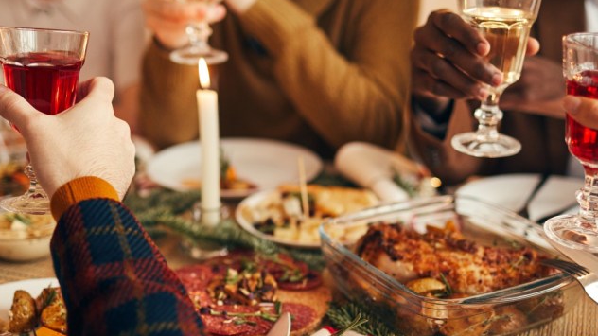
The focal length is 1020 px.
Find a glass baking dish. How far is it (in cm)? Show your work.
Pixel: (447, 311)
Edges: (322, 251), (577, 298)
Apparent size = sqrt((577 - 322)^2 + (298 - 251)^2) = 259 px
Actual size: about 24.5 cm
Distance from the camera = focal length * actual size / apparent size = 1020 * 24.5 / 259 = 96.5 cm
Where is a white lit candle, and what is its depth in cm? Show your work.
Pixel: (208, 149)
Edges: (202, 60), (212, 224)
Apparent size = sqrt((212 - 202)^2 + (224 - 60)^2) = 164 px
Actual size: about 19.1 cm
Distance from the camera = focal length * actual size / apparent size = 1020 * 19.1 / 164 = 118.8 cm
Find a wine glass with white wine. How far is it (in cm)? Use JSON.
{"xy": [504, 54], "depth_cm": 101.6}
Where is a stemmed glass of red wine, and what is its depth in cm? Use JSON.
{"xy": [594, 149], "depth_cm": 87.7}
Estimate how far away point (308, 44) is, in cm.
158.4
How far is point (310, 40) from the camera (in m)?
1.59
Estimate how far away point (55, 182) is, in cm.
80.6
